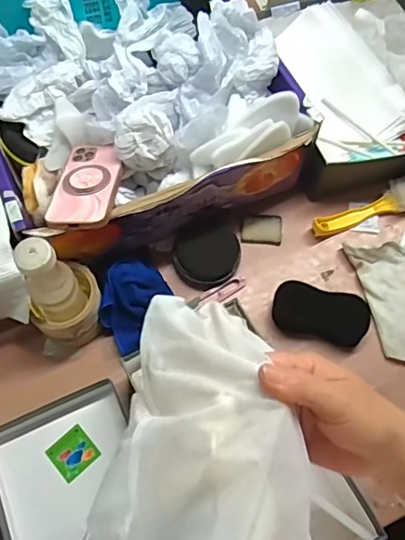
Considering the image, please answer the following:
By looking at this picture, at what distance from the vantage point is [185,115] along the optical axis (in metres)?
0.658

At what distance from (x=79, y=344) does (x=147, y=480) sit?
0.375 meters

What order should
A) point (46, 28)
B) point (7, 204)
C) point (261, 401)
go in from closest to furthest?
point (261, 401)
point (7, 204)
point (46, 28)

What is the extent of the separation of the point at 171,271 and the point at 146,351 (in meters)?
0.347

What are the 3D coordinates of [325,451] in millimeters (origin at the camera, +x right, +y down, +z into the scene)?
(85, 125, 360)

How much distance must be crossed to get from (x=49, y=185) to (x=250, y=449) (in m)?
0.458

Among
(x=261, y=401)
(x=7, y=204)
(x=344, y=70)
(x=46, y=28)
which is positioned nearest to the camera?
(x=261, y=401)

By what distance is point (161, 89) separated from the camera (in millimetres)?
663

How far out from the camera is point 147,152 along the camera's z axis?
0.629m

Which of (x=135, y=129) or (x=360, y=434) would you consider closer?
(x=360, y=434)

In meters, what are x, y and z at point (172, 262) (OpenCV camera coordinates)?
(-0.041, -0.011, 0.724)

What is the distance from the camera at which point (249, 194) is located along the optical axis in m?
0.722

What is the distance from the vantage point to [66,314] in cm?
63.8

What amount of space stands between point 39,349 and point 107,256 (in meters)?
0.151

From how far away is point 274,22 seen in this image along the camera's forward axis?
0.823 meters

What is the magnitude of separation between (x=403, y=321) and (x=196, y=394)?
446mm

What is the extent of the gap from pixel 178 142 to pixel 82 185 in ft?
0.416

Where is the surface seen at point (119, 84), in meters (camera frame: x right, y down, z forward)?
(-0.102, -0.227, 0.624)

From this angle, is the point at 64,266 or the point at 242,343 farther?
the point at 64,266

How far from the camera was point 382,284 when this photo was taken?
71.3 cm

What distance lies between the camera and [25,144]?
0.651m

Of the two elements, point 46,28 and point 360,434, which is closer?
point 360,434

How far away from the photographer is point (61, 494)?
0.636 m
